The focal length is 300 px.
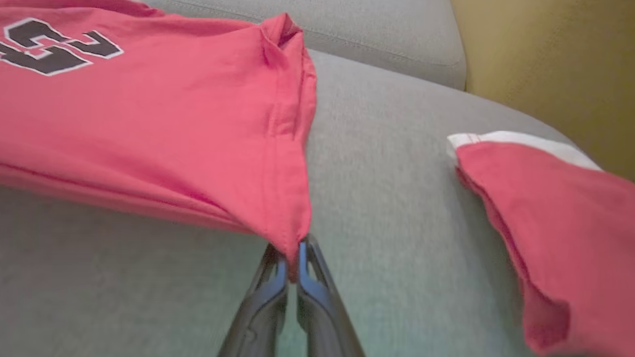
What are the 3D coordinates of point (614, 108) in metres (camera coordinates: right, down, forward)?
(0.385, -0.090, 0.425)

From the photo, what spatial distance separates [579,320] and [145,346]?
0.171m

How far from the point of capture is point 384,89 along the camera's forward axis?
11.91 inches

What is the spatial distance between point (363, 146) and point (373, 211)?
59 mm

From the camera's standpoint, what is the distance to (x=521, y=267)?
0.450 ft

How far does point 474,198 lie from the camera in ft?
0.707

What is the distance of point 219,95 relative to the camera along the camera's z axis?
0.676ft

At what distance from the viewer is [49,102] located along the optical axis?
158 mm

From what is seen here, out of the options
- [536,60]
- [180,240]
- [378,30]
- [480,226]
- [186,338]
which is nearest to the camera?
[186,338]

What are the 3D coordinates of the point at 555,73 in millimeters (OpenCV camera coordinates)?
(303, -133, 425)

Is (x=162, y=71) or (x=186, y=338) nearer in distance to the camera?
(x=186, y=338)

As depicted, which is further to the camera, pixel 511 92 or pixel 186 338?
pixel 511 92

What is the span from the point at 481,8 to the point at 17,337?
2.396ft

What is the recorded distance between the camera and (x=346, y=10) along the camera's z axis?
1.636ft

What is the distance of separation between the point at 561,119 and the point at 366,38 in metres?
0.293

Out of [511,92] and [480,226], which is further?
[511,92]

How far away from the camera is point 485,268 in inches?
6.96

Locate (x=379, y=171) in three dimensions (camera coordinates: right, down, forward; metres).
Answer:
(0.041, -0.004, 0.210)

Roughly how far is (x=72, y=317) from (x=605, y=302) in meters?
0.221

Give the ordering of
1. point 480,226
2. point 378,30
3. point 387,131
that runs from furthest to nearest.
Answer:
point 378,30
point 387,131
point 480,226

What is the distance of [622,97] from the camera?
414 mm

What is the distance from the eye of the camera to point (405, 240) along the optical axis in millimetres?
176

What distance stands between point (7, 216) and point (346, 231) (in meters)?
0.172
